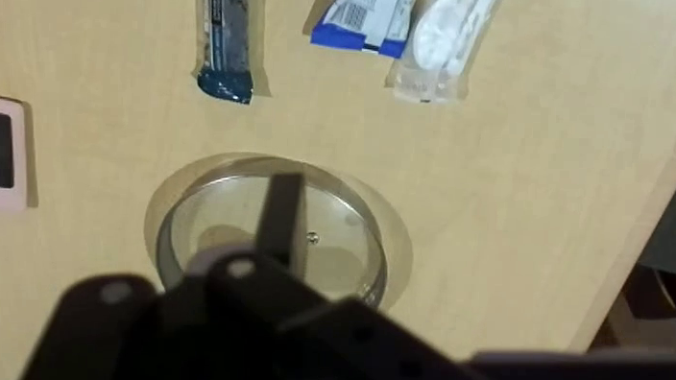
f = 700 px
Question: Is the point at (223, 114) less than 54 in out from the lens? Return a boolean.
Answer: true

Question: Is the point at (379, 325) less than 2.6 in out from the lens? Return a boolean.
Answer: false

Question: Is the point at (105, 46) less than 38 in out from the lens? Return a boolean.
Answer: true

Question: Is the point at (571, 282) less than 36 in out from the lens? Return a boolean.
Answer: true

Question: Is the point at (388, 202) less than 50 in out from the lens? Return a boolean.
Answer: true

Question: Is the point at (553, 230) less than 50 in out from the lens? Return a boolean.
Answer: true

